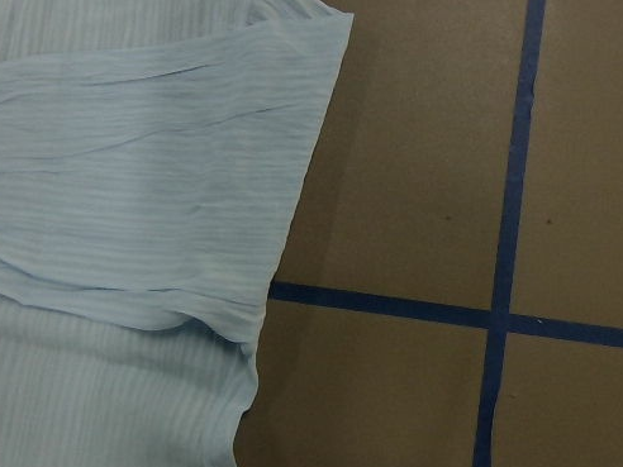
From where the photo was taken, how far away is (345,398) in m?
0.31

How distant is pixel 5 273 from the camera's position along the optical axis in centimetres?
32.5

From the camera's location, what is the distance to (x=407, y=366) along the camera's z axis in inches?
12.10

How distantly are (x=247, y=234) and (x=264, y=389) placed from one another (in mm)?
82

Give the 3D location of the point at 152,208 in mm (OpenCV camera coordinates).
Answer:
(-86, -14, 323)

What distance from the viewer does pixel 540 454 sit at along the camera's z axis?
29.7cm

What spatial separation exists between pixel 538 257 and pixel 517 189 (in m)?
0.04

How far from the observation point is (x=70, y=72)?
33.8 centimetres

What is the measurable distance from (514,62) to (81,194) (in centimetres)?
25.0

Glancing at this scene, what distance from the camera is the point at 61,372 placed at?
0.32 meters

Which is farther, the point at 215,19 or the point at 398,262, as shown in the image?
the point at 215,19

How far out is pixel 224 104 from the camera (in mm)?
324

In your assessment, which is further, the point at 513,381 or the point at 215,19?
the point at 215,19

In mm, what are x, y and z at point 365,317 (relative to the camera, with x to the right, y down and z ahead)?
(29, 45, 312)

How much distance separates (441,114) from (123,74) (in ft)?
0.59

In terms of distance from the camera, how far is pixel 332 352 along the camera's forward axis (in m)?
0.31

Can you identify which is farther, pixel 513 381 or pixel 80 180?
pixel 80 180

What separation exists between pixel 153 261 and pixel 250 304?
0.06 meters

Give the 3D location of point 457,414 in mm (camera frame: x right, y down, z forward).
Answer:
(76, 95, 302)

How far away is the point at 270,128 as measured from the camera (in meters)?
0.32

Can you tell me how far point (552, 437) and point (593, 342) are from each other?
0.05m
